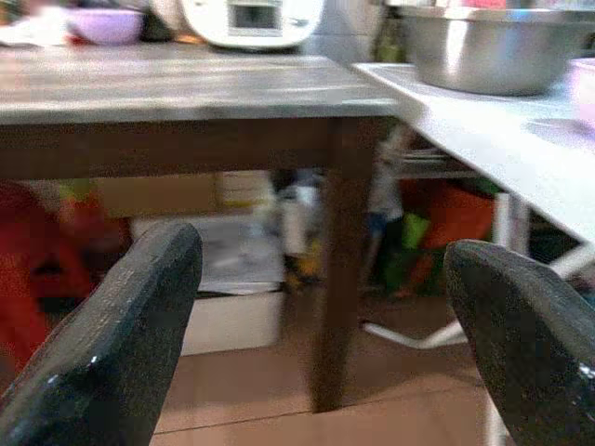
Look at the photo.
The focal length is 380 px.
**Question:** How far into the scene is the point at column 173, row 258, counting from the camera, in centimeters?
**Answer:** 7.9cm.

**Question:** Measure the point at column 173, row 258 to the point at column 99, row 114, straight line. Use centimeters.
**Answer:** The distance is about 37.9cm.

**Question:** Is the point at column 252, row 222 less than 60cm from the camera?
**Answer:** no

